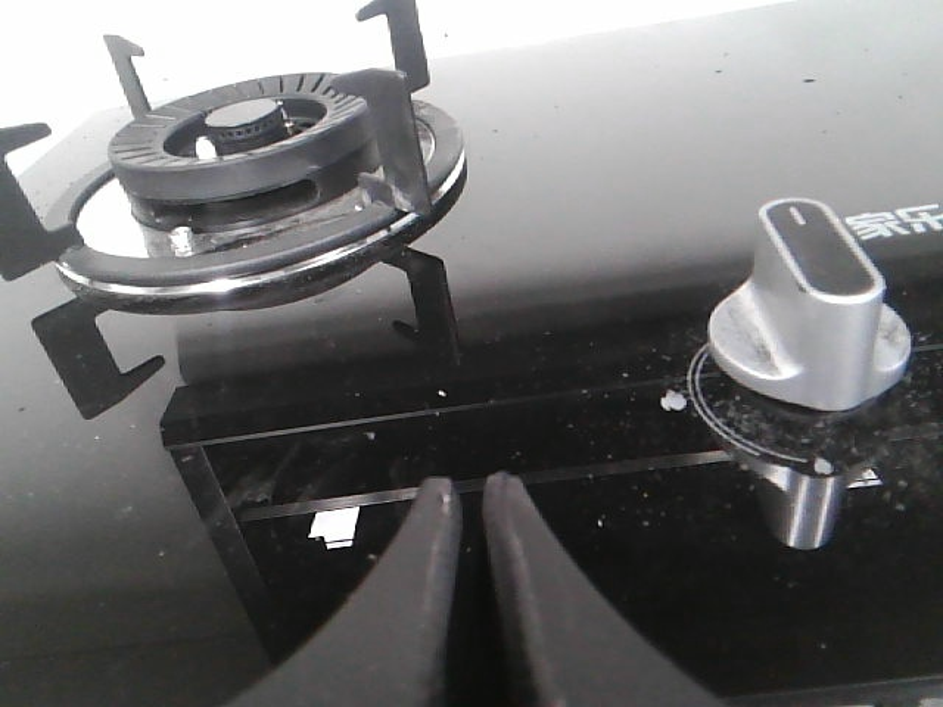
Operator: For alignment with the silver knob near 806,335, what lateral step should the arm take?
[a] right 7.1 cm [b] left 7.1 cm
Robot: a
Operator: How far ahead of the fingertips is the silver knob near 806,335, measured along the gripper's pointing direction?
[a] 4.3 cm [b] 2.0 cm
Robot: a
